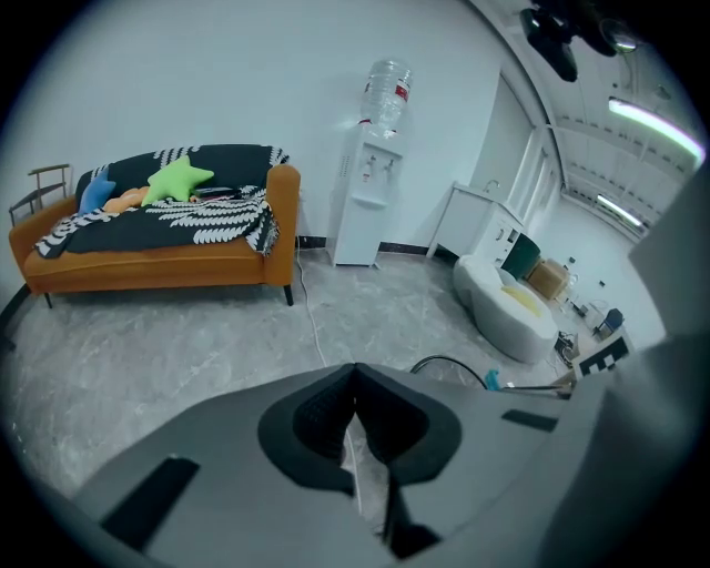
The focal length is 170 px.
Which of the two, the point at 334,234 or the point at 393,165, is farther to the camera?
the point at 334,234

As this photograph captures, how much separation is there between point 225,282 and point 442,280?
1.43 meters

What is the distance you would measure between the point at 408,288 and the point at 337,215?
640 millimetres

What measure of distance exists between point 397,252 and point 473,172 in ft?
3.75

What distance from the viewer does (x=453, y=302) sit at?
1044mm

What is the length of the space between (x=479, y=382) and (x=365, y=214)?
3.310 feet

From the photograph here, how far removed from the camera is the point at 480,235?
114.0 centimetres

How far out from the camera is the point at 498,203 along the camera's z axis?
3.187 ft

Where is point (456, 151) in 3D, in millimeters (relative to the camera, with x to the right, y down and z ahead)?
(896, -1143, 1079)

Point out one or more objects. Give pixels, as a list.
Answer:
- orange sofa (166,271)

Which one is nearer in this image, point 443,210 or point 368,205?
point 368,205

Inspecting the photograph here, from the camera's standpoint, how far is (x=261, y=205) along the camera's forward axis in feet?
1.23

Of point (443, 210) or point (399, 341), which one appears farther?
point (443, 210)

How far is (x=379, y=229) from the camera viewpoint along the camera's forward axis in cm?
100.0

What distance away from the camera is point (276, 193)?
1.229ft

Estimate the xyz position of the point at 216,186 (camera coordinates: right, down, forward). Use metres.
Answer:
(-0.678, -0.484, 0.629)

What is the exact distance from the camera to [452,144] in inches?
40.61

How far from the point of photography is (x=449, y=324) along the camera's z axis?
2.768ft
